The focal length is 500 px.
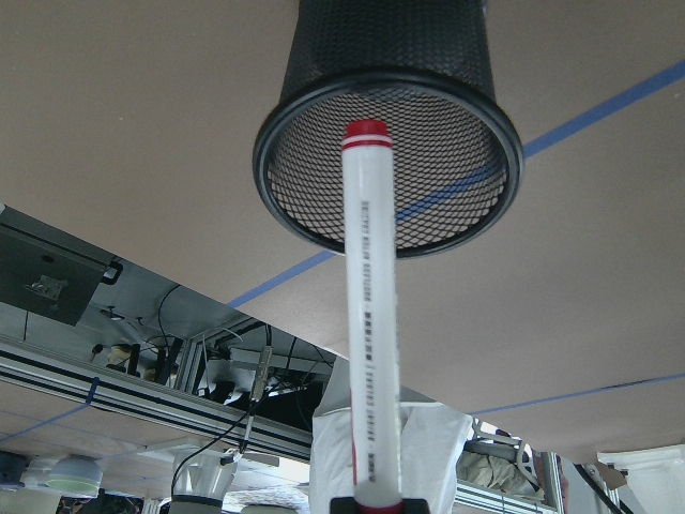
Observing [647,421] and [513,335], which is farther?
[647,421]

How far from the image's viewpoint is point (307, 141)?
228 mm

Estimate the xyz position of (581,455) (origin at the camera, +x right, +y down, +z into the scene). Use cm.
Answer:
(42.4, 34.9, 87.9)

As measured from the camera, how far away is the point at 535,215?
0.346 metres

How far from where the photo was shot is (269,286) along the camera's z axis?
464 mm

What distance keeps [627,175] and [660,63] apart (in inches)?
3.17

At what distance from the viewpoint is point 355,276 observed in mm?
133

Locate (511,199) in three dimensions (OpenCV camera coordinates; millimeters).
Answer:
(62, -22, 182)

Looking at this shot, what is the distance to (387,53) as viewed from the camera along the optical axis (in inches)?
6.28

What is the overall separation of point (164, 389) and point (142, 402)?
0.181 feet

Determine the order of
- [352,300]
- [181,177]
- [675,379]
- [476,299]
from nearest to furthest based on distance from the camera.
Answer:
1. [352,300]
2. [181,177]
3. [476,299]
4. [675,379]

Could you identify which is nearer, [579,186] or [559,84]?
[559,84]

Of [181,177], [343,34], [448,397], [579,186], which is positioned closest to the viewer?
[343,34]

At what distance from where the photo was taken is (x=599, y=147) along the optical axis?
29.0cm

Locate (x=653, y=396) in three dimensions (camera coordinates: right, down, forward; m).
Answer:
(0.385, 0.171, 0.614)

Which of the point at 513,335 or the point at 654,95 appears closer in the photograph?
the point at 654,95

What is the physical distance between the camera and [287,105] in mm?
157

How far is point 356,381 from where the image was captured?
0.136 m

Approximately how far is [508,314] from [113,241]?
35.9 centimetres

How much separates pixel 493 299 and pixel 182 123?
29.9 centimetres

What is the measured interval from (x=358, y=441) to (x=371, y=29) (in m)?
0.131

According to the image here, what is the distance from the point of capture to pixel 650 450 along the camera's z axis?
809 mm

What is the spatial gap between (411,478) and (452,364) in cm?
48.9
